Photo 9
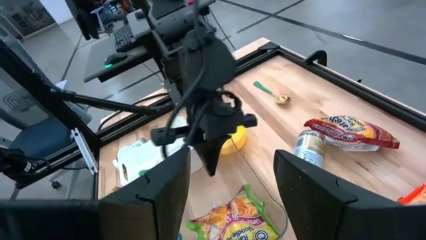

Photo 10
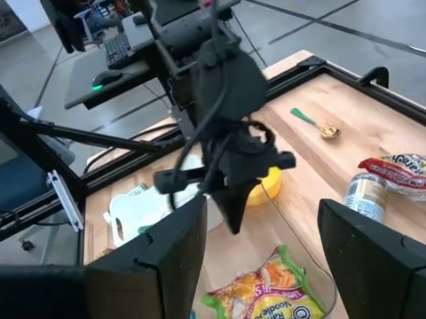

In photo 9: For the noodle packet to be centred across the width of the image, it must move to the left.
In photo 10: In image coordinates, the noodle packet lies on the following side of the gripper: right.
